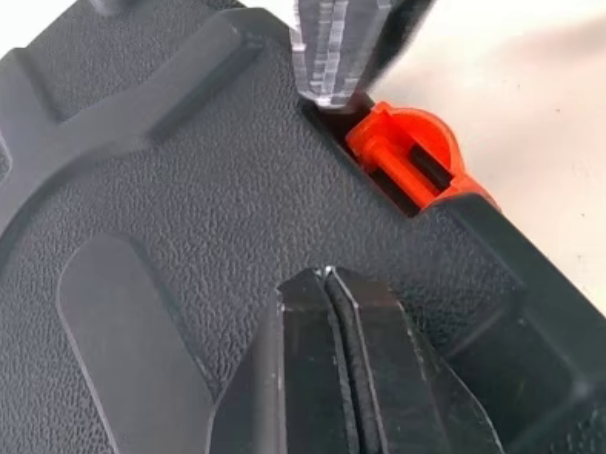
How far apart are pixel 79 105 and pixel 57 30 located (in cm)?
3.6

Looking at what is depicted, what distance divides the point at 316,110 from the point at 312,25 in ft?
0.083

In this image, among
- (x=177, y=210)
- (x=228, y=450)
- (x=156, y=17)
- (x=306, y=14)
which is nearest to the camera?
(x=228, y=450)

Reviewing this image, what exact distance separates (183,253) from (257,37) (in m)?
0.053

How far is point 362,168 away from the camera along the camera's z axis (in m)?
0.118

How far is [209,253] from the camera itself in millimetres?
114

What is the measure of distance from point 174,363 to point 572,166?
0.108 m

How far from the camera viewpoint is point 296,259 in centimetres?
10.7

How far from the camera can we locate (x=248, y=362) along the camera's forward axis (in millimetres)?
72

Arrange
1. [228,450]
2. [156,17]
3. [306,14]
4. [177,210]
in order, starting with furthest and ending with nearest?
[156,17] → [177,210] → [306,14] → [228,450]

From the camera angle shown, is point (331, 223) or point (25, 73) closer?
point (331, 223)

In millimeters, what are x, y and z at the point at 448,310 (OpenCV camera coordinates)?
(22, 13, 95)

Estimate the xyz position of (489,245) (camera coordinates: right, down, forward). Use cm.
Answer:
(3.0, 0.3, 9.8)

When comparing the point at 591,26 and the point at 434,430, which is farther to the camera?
the point at 591,26

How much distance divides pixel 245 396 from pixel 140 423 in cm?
4.6

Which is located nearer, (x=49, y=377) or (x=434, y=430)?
(x=434, y=430)

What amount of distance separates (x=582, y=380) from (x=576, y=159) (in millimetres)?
84

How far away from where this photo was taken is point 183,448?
9.9 centimetres

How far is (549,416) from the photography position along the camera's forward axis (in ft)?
0.273

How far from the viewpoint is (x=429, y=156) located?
0.120 m

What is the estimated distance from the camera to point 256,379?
2.67 inches

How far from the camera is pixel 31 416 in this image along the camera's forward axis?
0.114m

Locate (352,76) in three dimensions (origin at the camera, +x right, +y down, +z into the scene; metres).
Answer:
(0.008, -0.026, 0.106)
